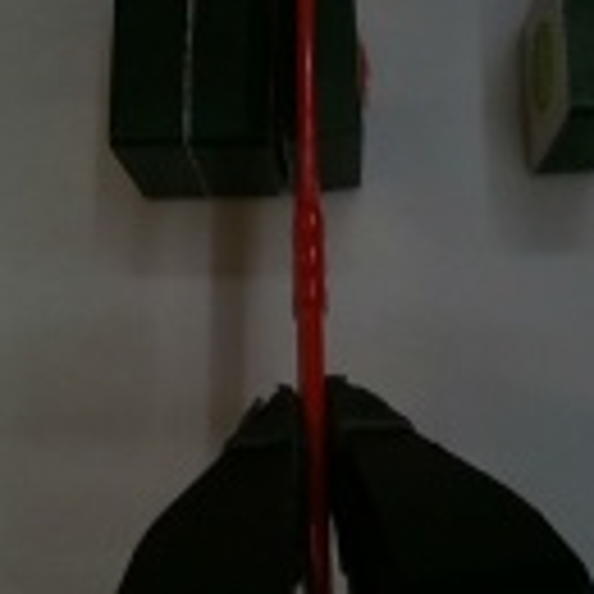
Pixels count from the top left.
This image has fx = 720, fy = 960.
the surface at column 207, row 395 to the surface at column 93, row 15 straight line (centimetres): 8.6
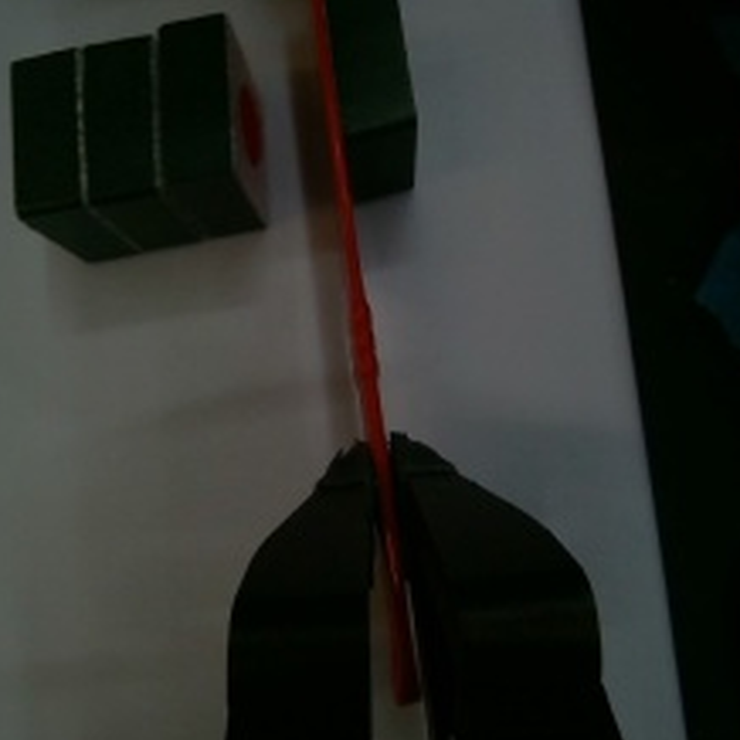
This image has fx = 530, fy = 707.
the surface at column 643, row 531 to the surface at column 259, row 313 straight line (centimetres): 11.4
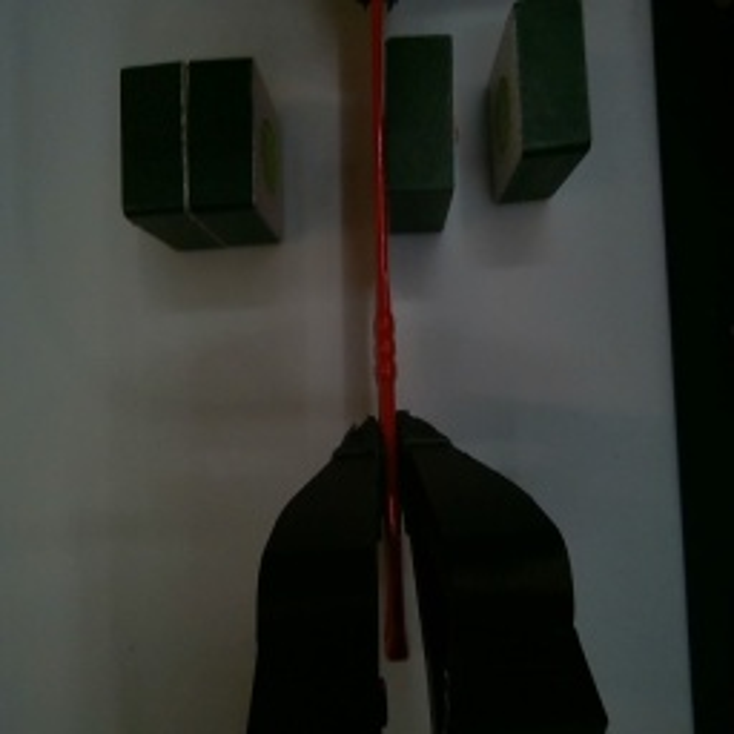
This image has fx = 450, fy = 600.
the surface at column 153, row 388 to the surface at column 156, row 187 straight line (centimetres): 5.4
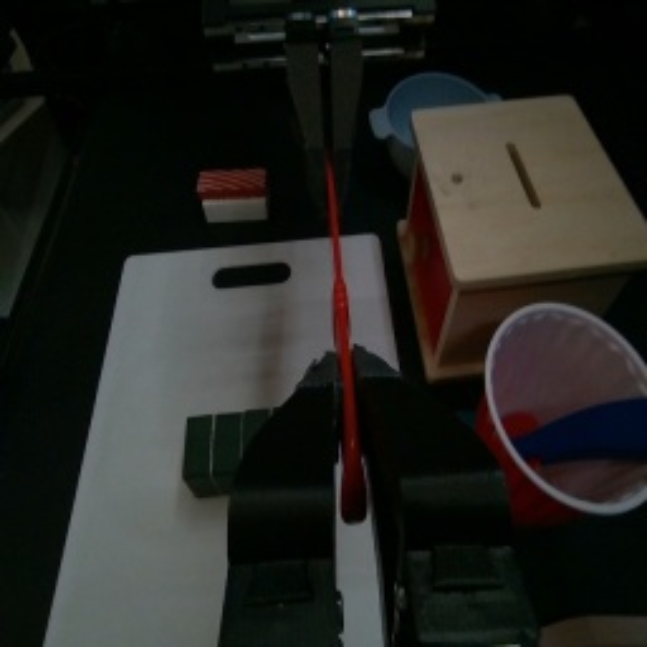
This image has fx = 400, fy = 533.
the surface at column 370, row 468 to the surface at column 574, row 266 straight line (centimetres): 20.0
